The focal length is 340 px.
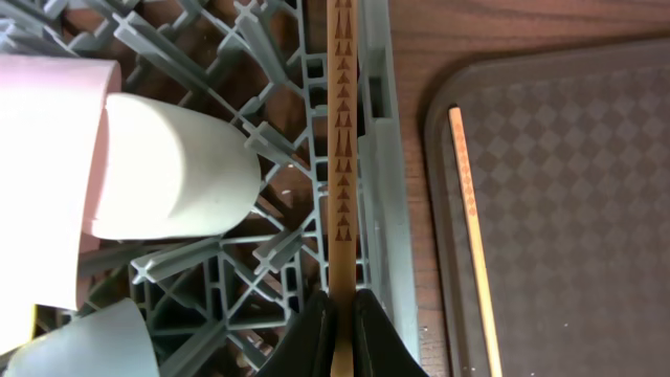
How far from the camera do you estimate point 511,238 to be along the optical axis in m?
0.225

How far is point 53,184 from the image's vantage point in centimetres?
11.6

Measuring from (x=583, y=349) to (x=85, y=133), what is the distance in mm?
301

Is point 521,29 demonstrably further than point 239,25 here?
Yes

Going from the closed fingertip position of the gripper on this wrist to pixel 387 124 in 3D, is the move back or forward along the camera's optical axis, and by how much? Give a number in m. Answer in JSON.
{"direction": "forward", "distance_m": 0.037}

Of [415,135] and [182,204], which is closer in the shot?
[182,204]

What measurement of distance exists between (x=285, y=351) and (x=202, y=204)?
10.2 centimetres

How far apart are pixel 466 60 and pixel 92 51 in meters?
0.252

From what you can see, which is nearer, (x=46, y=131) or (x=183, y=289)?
(x=46, y=131)

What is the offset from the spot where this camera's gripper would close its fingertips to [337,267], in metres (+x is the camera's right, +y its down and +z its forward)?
(0.001, -0.014, -0.010)

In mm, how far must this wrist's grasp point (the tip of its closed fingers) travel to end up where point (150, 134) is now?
93

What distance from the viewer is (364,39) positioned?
0.457 ft

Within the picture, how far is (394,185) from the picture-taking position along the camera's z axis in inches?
5.20

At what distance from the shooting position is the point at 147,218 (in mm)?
131

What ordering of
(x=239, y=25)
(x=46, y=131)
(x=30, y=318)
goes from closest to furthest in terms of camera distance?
(x=46, y=131), (x=239, y=25), (x=30, y=318)

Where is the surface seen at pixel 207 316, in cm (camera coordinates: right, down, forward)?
(-8.1, 8.0, 21.2)

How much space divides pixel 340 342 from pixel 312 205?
147 millimetres

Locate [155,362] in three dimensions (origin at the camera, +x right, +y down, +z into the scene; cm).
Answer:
(-7.5, 7.1, 13.8)

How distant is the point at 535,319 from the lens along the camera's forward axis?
224 millimetres

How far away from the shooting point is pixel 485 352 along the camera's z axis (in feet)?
0.734

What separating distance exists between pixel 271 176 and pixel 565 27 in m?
0.224

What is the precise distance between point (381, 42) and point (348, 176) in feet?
0.245

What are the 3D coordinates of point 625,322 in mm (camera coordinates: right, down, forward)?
(191, 88, 223)

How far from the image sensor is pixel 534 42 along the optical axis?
23.1 centimetres

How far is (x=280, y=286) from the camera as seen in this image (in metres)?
0.216

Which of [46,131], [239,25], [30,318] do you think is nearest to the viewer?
[46,131]

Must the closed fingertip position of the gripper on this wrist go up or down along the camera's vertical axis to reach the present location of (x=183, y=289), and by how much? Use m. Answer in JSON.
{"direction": "down", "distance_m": 0.029}
